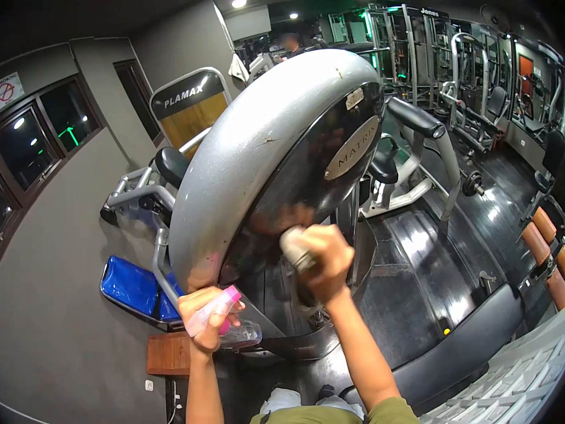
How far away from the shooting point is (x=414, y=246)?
1.511m

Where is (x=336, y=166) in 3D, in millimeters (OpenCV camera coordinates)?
(70, -59, 268)

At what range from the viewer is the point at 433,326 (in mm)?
1049

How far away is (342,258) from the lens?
0.914 ft

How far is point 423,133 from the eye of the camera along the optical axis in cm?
111.5

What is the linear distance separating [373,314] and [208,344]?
138.4cm

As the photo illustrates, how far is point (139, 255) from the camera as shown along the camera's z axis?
1526 millimetres

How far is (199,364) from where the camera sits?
242 mm

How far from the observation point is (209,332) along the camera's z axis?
0.214m

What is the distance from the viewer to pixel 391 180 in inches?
53.02

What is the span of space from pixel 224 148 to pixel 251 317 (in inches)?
29.83

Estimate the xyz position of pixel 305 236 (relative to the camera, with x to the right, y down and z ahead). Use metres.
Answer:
(0.028, 0.030, 0.266)

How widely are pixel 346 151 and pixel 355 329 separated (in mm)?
278

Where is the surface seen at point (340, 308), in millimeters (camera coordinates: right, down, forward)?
(97, 154, 318)

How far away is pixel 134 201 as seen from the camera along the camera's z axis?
1126mm

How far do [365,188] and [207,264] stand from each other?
28.67 inches

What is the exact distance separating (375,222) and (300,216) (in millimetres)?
1684
